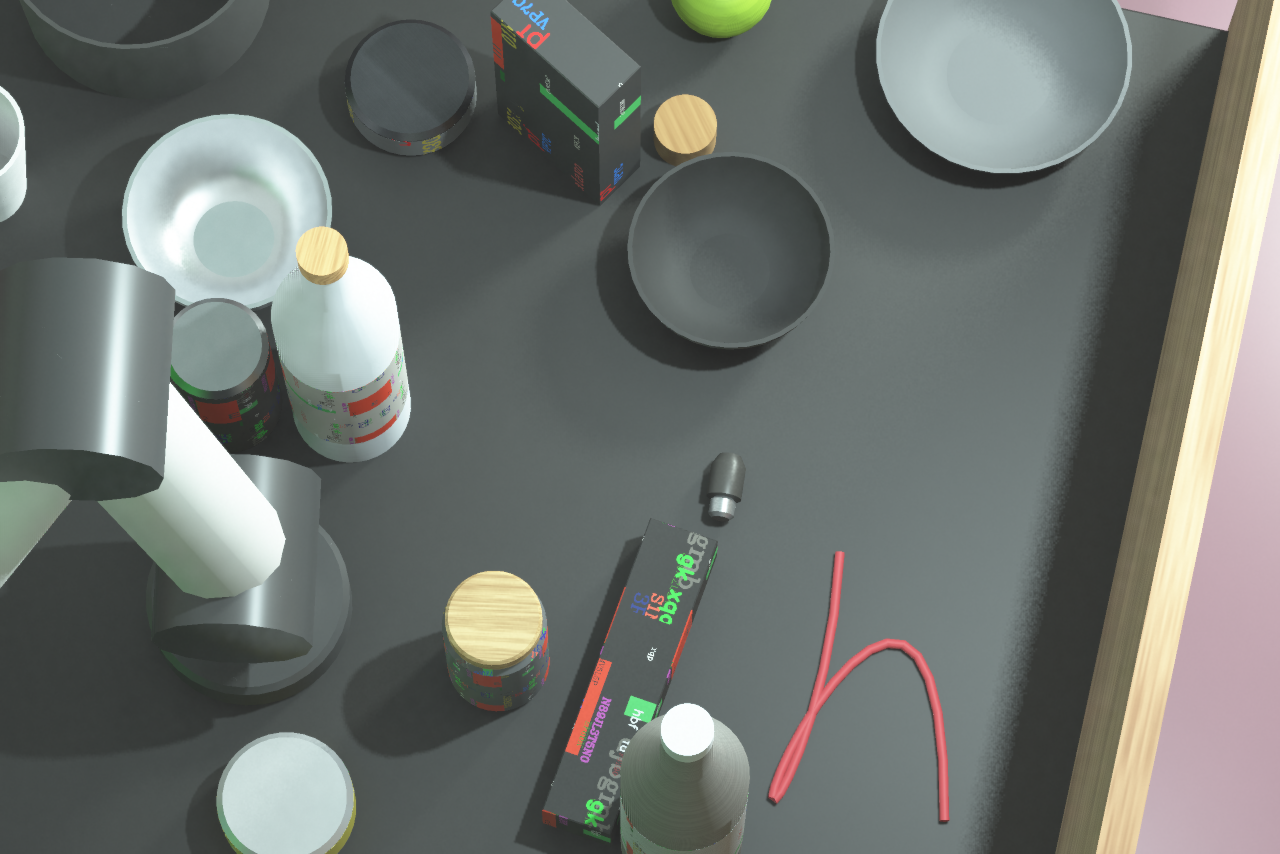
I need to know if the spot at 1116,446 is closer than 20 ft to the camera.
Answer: Yes
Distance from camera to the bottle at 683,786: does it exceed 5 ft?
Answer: Yes
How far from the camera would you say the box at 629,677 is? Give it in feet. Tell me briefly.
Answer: Close to 9.2 ft.
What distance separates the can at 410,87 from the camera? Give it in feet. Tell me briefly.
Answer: About 9.6 ft.
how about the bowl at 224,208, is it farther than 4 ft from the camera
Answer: Yes
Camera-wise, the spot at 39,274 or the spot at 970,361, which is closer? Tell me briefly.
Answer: Should be the spot at 39,274.
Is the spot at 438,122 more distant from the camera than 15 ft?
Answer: No
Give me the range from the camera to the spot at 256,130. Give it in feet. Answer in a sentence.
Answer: It's about 9.6 ft away.
